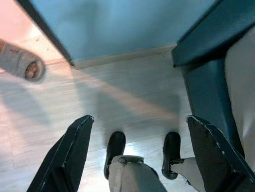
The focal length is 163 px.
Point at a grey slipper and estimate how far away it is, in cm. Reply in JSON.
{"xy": [22, 63], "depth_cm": 60.2}
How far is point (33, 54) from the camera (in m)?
0.642
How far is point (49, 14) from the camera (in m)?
0.302
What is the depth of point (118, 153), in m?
0.623
